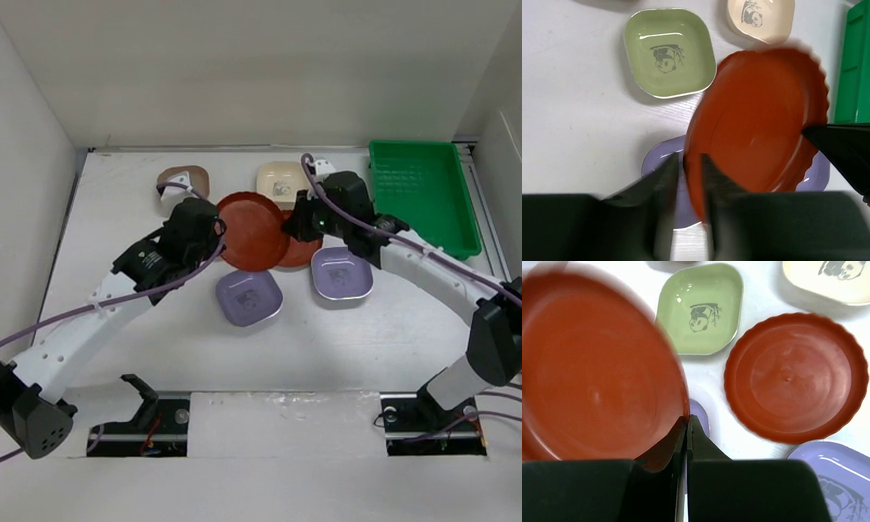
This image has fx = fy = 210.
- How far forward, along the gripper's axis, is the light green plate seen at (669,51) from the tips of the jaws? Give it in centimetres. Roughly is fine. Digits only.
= 26
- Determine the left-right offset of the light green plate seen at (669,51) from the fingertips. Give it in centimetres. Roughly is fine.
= left: 4
